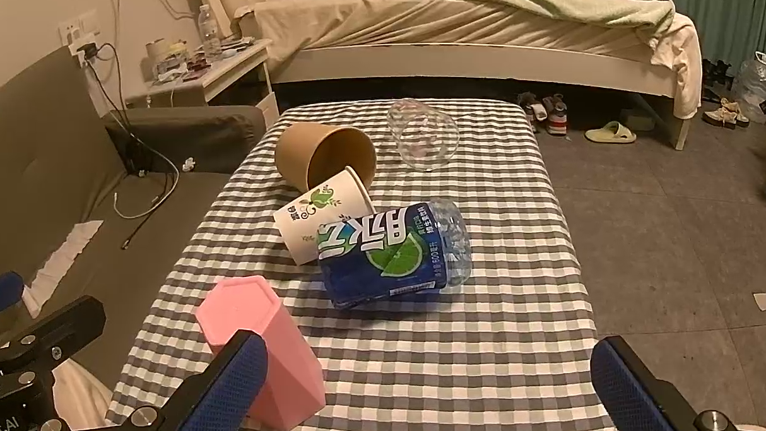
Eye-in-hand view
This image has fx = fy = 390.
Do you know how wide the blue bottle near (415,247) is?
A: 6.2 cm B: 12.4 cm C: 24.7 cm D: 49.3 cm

A

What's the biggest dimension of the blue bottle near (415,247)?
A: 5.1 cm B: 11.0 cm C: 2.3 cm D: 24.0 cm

B

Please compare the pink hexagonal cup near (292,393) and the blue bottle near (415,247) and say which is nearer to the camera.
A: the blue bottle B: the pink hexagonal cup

B

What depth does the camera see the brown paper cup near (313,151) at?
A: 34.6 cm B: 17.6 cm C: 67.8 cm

A

